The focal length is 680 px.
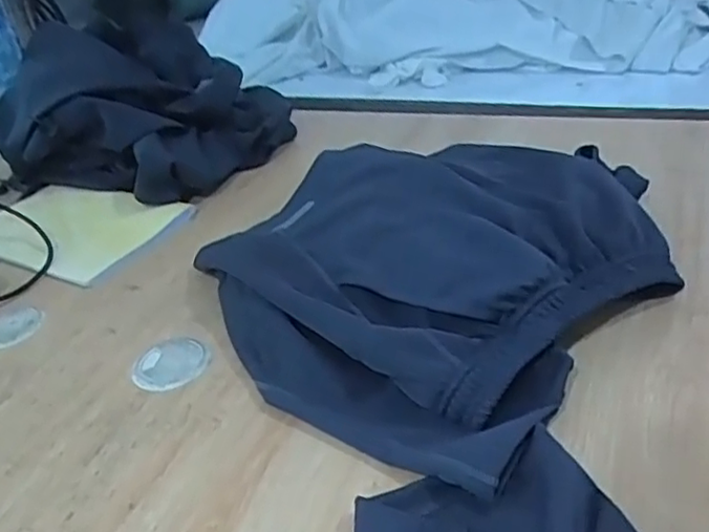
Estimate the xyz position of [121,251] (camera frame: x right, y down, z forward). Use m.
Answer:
(-0.263, -0.017, 0.763)

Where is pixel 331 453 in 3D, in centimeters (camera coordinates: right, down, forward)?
(-1.6, 13.3, 48.6)

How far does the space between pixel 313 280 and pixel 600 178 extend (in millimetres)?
293

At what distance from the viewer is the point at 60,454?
1.693ft

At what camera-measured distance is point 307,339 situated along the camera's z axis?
0.55m

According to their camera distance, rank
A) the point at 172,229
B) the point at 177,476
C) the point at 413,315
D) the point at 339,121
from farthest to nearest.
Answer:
1. the point at 339,121
2. the point at 172,229
3. the point at 413,315
4. the point at 177,476

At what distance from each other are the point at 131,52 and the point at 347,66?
428 millimetres

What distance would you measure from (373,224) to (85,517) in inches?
13.09

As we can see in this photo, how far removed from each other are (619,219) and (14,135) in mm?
722

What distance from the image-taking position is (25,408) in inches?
22.39

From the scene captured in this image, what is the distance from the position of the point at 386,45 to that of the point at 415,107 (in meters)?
0.18

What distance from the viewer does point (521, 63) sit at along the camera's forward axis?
1.16m

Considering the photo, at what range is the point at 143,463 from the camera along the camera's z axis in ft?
1.63

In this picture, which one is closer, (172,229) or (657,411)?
(657,411)

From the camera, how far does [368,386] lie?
0.51m

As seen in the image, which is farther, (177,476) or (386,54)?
(386,54)

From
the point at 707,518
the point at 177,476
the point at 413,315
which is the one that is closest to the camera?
the point at 707,518

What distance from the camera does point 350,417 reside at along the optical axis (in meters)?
0.50

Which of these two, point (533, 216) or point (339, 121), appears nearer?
point (533, 216)

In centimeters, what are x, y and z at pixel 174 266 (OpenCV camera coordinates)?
(-19.4, 0.0, 73.0)

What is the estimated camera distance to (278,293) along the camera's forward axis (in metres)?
0.57

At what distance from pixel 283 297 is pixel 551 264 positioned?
0.726 feet

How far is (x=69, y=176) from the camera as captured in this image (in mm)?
893
